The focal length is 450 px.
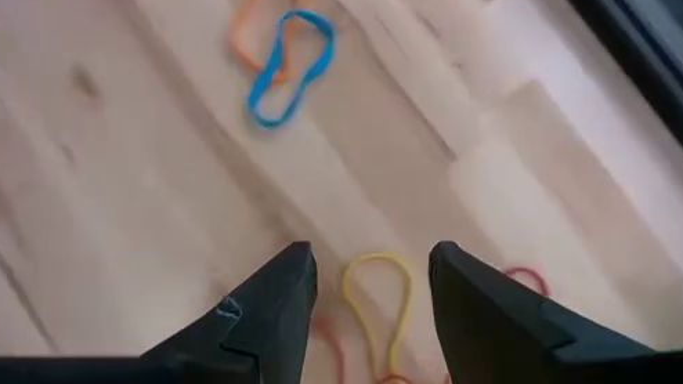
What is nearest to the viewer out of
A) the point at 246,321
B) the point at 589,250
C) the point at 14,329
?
the point at 246,321

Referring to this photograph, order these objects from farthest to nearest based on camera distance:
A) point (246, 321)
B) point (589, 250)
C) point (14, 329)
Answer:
1. point (589, 250)
2. point (14, 329)
3. point (246, 321)

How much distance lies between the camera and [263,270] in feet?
0.29

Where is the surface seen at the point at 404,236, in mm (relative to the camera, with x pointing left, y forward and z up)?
(-35, 250, -25)

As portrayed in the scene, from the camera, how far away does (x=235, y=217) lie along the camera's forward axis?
240mm

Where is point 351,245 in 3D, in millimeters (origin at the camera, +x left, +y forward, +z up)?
(-5, 245, -29)

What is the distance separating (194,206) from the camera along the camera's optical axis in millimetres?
238

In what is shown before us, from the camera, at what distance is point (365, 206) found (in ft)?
0.82

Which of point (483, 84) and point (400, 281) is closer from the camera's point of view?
point (400, 281)

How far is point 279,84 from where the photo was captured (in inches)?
9.98

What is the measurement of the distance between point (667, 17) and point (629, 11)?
133.9cm

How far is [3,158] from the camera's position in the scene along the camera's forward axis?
9.02 inches

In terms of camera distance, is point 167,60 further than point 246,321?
Yes

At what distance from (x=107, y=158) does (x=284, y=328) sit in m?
0.21

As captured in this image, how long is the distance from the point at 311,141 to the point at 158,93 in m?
0.09

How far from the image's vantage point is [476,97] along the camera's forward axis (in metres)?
0.27

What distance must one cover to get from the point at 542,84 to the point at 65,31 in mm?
278

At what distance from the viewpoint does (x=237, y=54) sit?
9.99 inches

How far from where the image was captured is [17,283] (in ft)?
0.72

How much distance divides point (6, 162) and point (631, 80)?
365mm

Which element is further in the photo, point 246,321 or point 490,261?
point 490,261

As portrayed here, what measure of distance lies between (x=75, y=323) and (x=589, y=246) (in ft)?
0.93

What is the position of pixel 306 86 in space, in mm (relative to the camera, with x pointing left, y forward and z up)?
(20, 256, 60)
